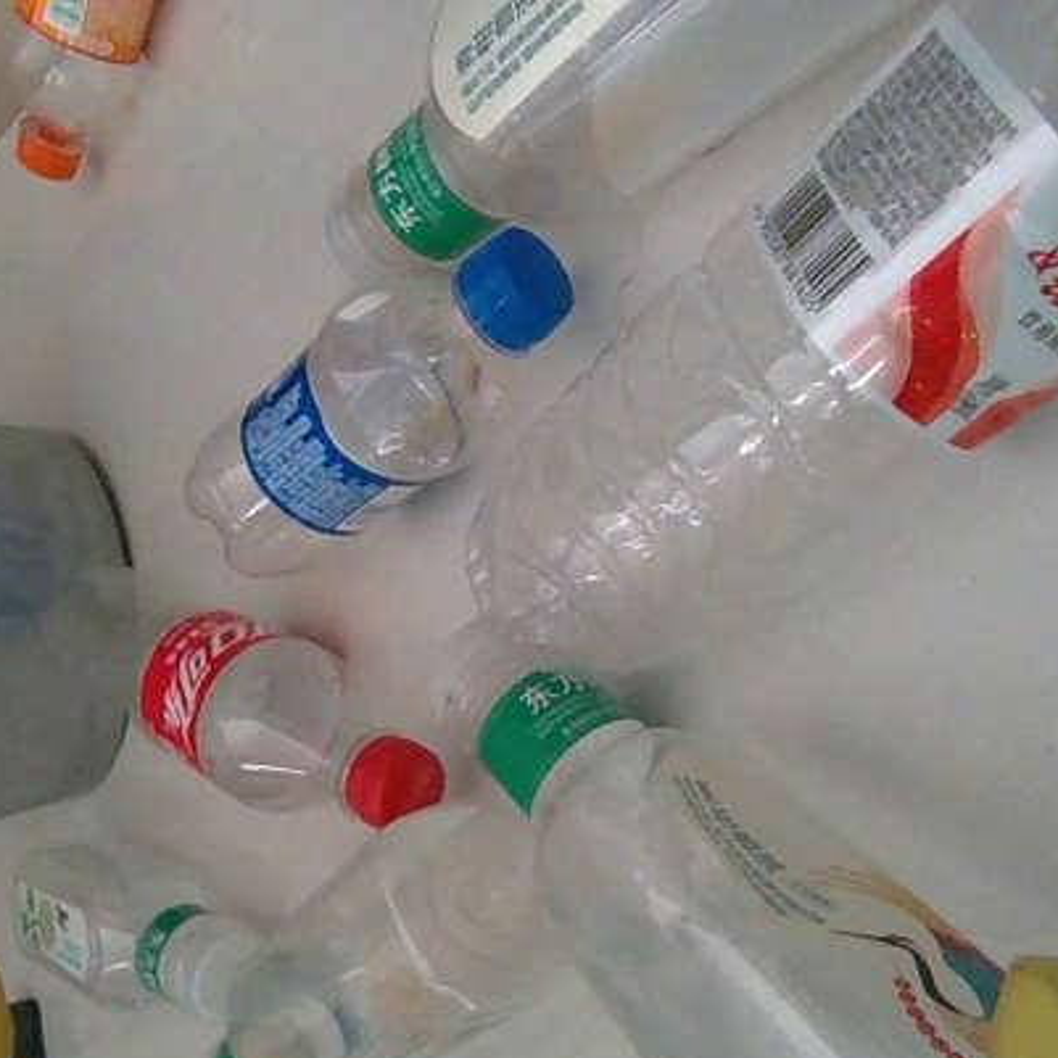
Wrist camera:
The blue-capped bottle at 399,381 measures 6 cm across.
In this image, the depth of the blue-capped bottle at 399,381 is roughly 30 cm.
